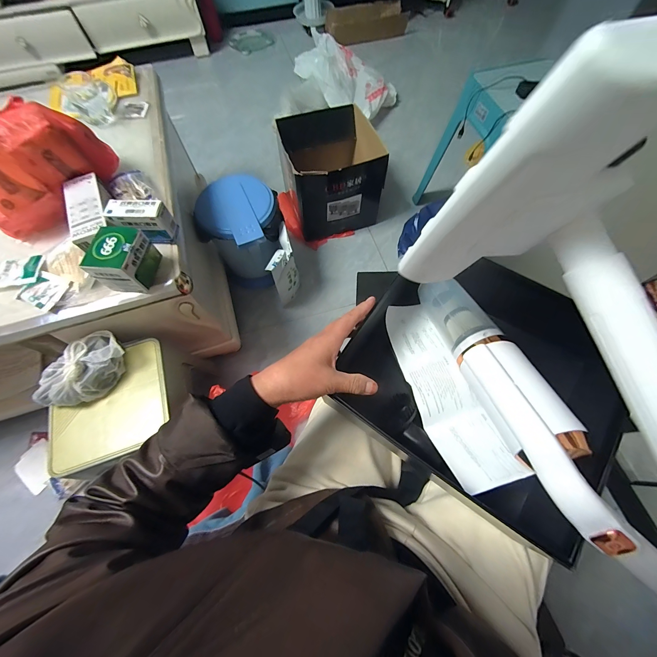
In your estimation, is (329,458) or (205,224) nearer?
(329,458)

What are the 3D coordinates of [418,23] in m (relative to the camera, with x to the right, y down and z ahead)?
(0.566, -1.913, 1.834)

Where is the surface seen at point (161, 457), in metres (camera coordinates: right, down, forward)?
(-0.168, 0.129, 0.294)

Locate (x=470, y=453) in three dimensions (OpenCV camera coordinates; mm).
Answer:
(178, 156, 366)

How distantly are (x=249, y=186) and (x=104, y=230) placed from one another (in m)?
0.464

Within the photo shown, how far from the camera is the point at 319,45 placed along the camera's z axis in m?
1.460

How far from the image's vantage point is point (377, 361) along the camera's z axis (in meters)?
0.456

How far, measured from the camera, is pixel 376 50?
1.781 metres

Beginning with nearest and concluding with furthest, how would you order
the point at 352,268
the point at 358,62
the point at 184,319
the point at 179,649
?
the point at 179,649, the point at 184,319, the point at 352,268, the point at 358,62

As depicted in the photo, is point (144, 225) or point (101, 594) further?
point (144, 225)

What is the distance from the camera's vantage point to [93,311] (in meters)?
0.556

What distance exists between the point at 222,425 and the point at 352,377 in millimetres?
149

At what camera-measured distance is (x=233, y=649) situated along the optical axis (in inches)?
6.12

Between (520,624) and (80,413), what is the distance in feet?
2.619

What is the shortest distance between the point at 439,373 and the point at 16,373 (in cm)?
116.2

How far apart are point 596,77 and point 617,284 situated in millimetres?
144

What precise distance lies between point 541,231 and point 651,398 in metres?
0.134

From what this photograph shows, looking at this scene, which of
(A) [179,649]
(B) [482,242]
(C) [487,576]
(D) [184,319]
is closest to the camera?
(A) [179,649]

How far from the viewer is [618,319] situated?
0.201m

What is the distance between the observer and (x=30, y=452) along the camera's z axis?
873 millimetres

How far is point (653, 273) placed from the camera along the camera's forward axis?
57.5cm

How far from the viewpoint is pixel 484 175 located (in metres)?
0.169

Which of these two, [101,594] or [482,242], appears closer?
[101,594]
